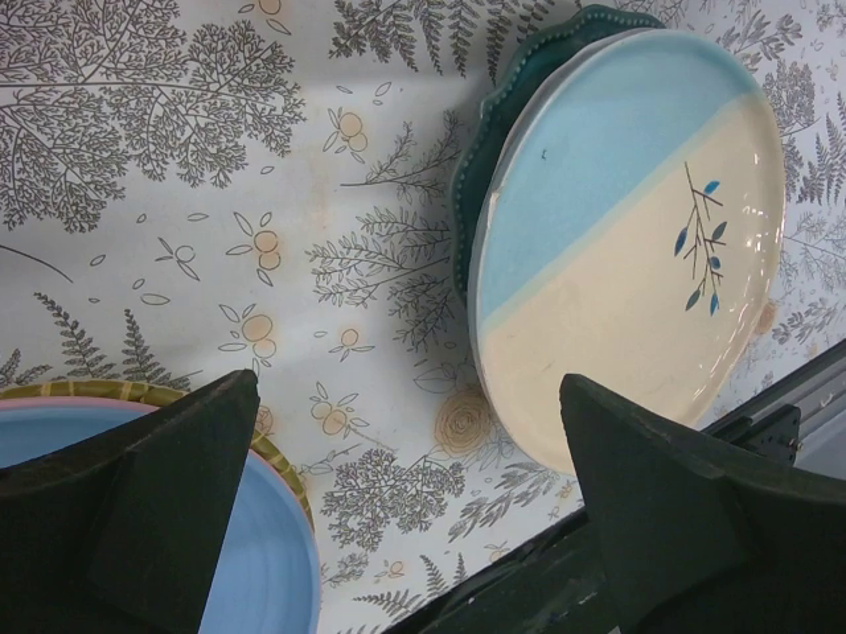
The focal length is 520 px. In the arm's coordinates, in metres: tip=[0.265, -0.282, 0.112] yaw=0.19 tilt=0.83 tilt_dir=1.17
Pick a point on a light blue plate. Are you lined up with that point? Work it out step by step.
Light blue plate: at (266, 588)
Spot straight below the gripper: (299, 323)
Gap right in the picture ~ -0.029 m
Gap up in the picture ~ -0.103 m
Picture right, in the arm's axes = (cos(yaw), sin(yaw)) = (cos(0.19), sin(0.19)) = (0.982, 0.189)
Picture up, in the arm's axes = (-sin(yaw), cos(yaw)) = (-0.189, 0.982)
Move = gap right * picture right + gap up * picture up = -0.029 * (0.982, 0.189) + (-0.103) * (-0.189, 0.982) = (-0.009, -0.107) m
Target = tip + move = (0.265, -0.282) + (-0.009, -0.107) = (0.256, -0.389) m
Length of the move = sqrt((-0.009)**2 + (-0.107)**2) = 0.107 m
Lined up (within 0.02 m)? 0.107 >= 0.02, so no
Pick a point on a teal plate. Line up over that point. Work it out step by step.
Teal plate: at (550, 46)
Spot straight below the gripper: (299, 323)
Gap right in the picture ~ 0.110 m
Gap up in the picture ~ 0.119 m
Picture right, in the arm's axes = (cos(yaw), sin(yaw)) = (cos(0.19), sin(0.19)) = (0.982, 0.189)
Picture up, in the arm's axes = (-sin(yaw), cos(yaw)) = (-0.189, 0.982)
Move = gap right * picture right + gap up * picture up = 0.110 * (0.982, 0.189) + 0.119 * (-0.189, 0.982) = (0.086, 0.138) m
Target = tip + move = (0.265, -0.282) + (0.086, 0.138) = (0.351, -0.144) m
Length of the move = sqrt(0.086**2 + 0.138**2) = 0.163 m
Lined up before the move (within 0.02 m)? 0.163 >= 0.02, so no
